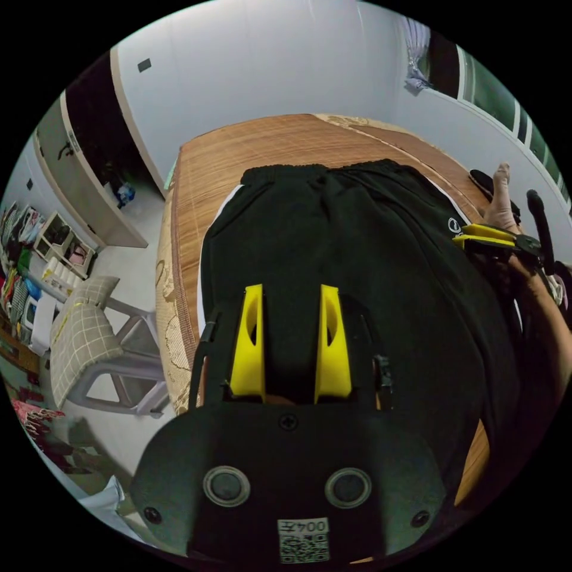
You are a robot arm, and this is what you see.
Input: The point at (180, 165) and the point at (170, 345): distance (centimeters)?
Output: roughly 71.0 centimeters
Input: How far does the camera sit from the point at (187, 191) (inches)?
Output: 13.8 inches.
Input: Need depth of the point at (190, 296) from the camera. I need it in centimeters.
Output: It's roughly 21.7 centimeters from the lens.
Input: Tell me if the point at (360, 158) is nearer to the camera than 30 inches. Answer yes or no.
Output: Yes
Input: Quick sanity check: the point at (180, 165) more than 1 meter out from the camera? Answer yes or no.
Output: No
